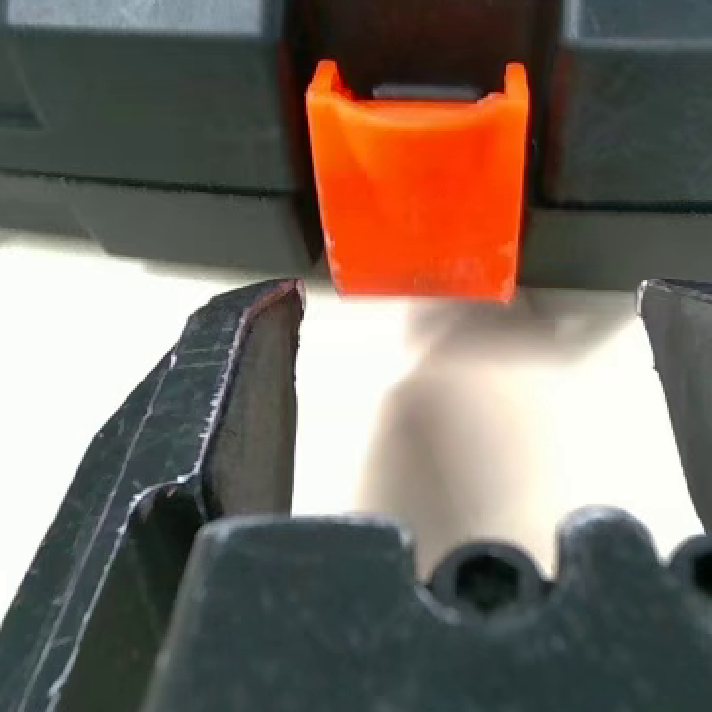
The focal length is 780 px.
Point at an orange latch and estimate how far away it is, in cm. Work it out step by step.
Location: (410, 169)
Endpoints: (313, 180), (523, 182)
Span in pixels = √((523 − 313)² + (182 − 180)²) = 210 px
True span ≈ 2.6 cm
Distance = focal length × true span ÷ span in pixels = 780 × 2.6 ÷ 210 = 9.7 cm
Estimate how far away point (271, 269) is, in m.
0.134
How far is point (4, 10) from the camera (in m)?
0.094
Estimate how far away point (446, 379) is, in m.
0.128
